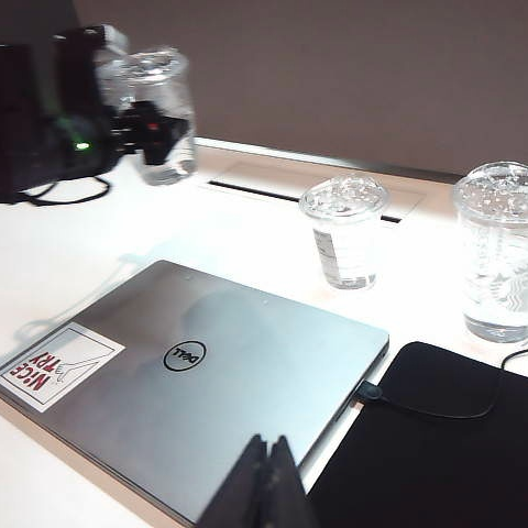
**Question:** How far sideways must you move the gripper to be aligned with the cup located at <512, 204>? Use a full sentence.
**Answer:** The TCP must translate sideways to align with the cup located at <512, 204>, by 15.6 centimetres to the right.

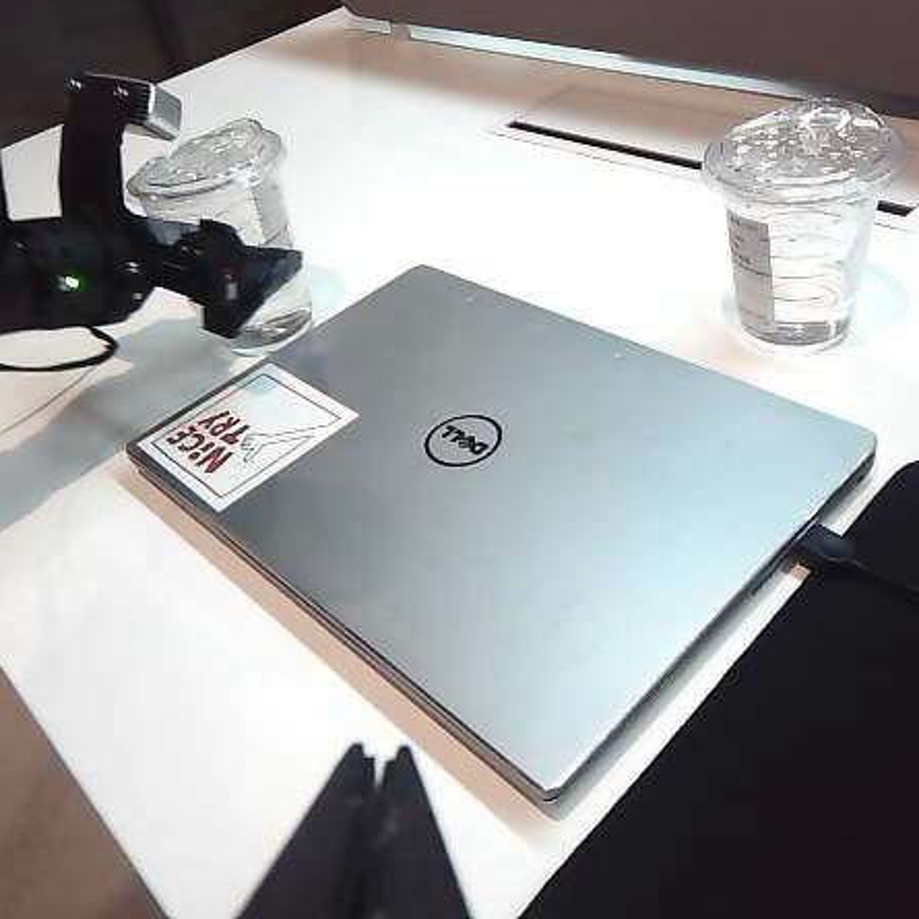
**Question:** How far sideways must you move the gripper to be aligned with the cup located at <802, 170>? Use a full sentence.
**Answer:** The TCP must translate sideways to align with the cup located at <802, 170>, by 16.0 centimetres to the right.

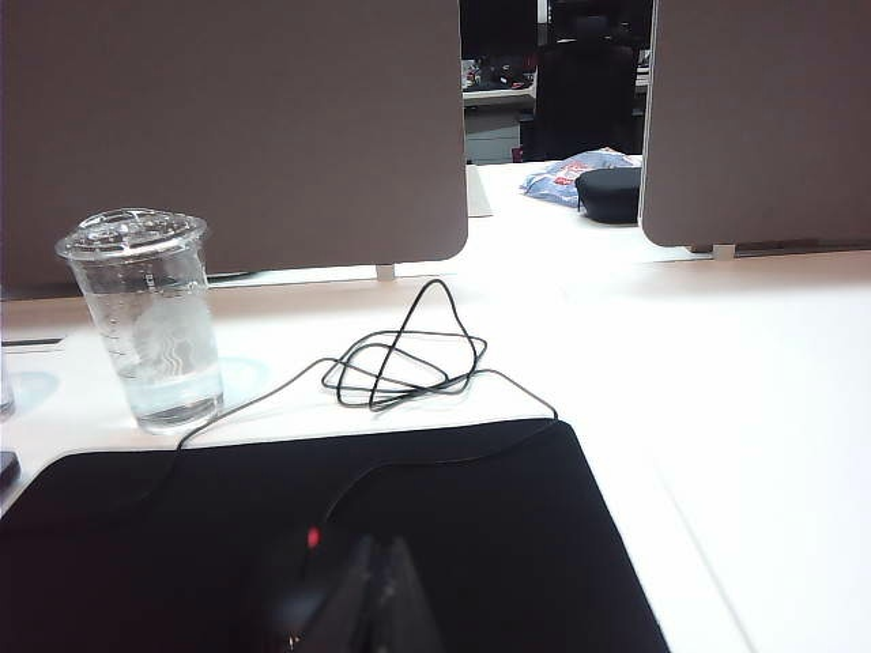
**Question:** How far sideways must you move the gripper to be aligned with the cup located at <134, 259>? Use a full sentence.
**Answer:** The TCP must translate sideways to align with the cup located at <134, 259>, by 19.6 centimetres to the left.

